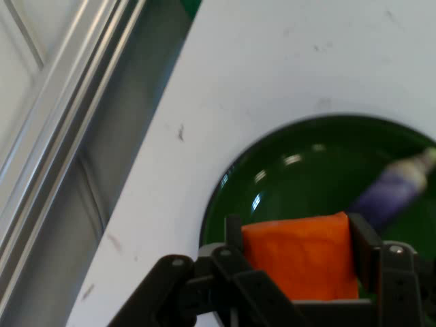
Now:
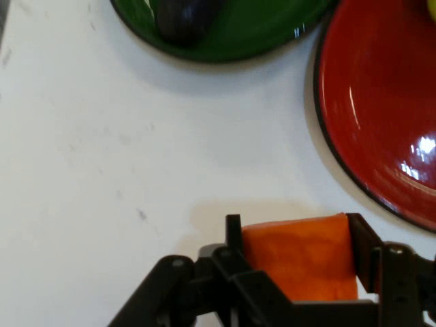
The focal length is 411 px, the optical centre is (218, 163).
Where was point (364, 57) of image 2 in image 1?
out of view
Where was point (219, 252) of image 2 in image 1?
on the gripper
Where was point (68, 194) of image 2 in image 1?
out of view
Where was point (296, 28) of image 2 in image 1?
out of view
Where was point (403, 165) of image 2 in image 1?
out of view
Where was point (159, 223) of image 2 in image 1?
out of view
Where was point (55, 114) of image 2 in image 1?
out of view
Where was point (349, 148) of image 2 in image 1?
out of view
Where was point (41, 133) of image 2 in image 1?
out of view
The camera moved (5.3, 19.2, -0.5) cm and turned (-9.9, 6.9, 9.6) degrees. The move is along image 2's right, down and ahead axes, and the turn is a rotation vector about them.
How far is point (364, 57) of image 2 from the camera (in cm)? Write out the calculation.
Same point in image 1: out of view, so can't triangulate
Depth by eye ≈ 33.1 cm
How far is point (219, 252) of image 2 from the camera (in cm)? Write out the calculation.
Same point in image 1: it moves with the camera, so can't triangulate
Depth by eye ≈ 13.9 cm
